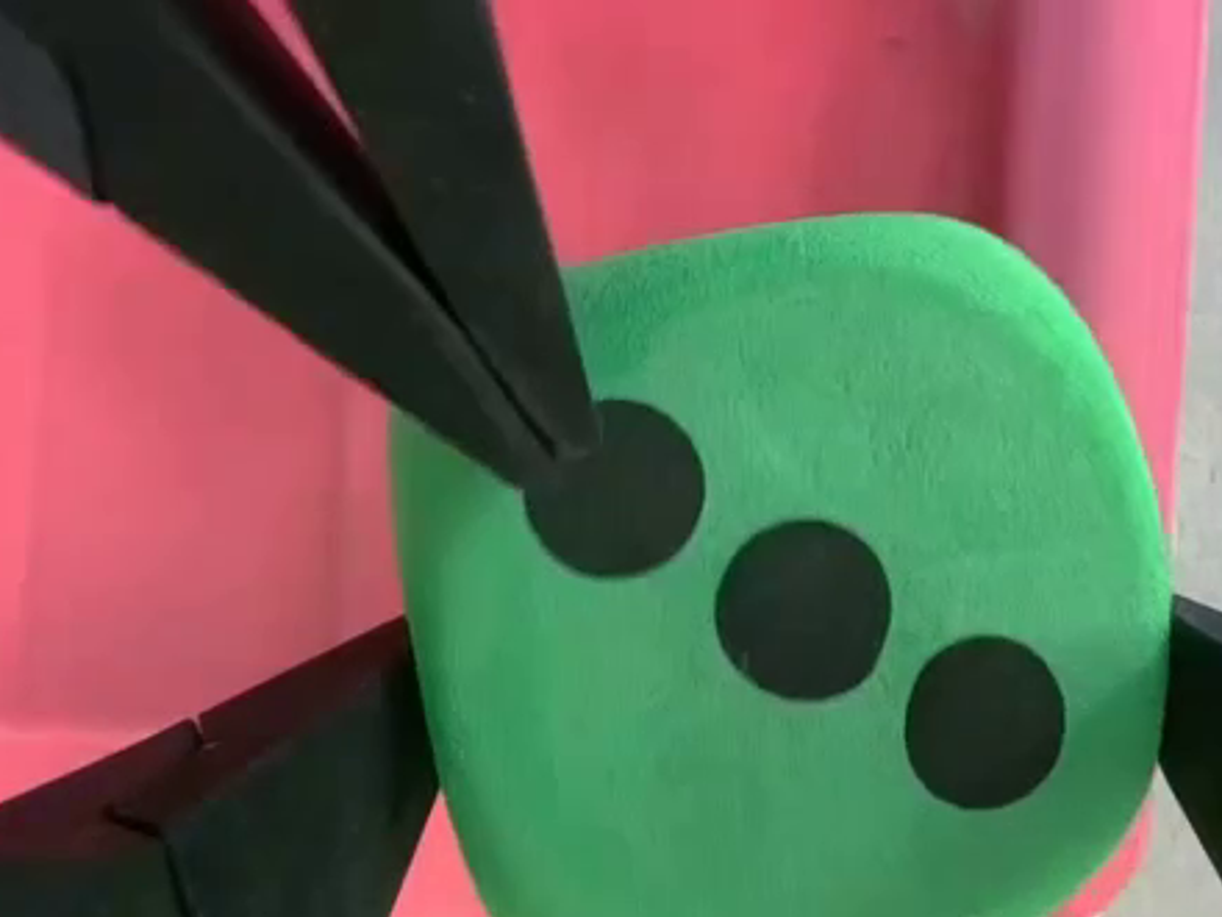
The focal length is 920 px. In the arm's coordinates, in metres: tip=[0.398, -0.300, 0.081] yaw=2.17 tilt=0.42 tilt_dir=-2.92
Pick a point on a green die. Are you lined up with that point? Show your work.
Green die: at (792, 612)
Where the gripper would land: (821, 650)
Gap right in the image ≈ -0.008 m
Gap up in the image ≈ 0.006 m
Image right, in the arm's axes = (cos(yaw), sin(yaw)) = (cos(2.17), sin(2.17)) = (-0.564, 0.826)
Image up, in the arm's axes = (-sin(yaw), cos(yaw)) = (-0.826, -0.564)
Move = gap right × image right + gap up × image up = -0.008 × (-0.564, 0.826) + 0.006 × (-0.826, -0.564) = (0.000, -0.010) m
Target = tip + move = (0.398, -0.300) + (0.000, -0.010) = (0.398, -0.310) m
Length of the move = √(0.000² + (-0.010)²) = 0.010 m
Lined up (within 0.02 m)? 0.010 < 0.02, so yes
